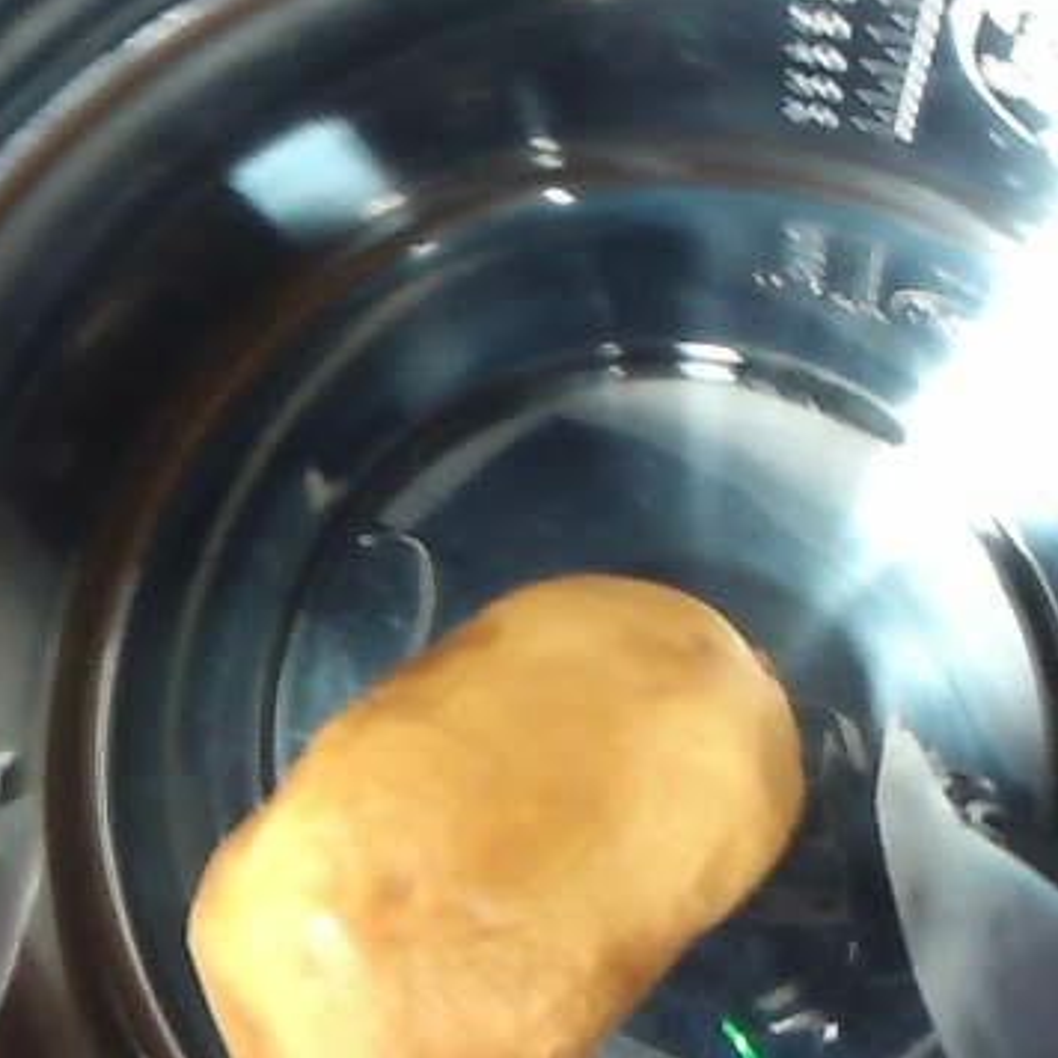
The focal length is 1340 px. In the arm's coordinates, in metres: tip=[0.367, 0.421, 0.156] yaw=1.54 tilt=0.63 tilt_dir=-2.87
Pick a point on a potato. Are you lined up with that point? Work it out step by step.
Potato: at (506, 836)
Going straight down, the gripper lands at: (512, 801)
Gap right in the picture: about -0.001 m
Gap up in the picture: about -0.004 m
Picture right, in the arm's axes = (cos(yaw), sin(yaw)) = (cos(1.54), sin(1.54)) = (0.031, 1.000)
Picture up, in the arm's axes = (-sin(yaw), cos(yaw)) = (-1.000, 0.031)
Move = gap right * picture right + gap up * picture up = -0.001 * (0.031, 1.000) + (-0.004) * (-1.000, 0.031) = (0.004, -0.001) m
Goal = tip + move = (0.367, 0.421) + (0.004, -0.001) = (0.371, 0.420) m
Length of the move = sqrt(0.004^2 + (-0.001)^2) = 0.004 m
Lined up (within 0.02 m)? 0.004 < 0.02, so yes
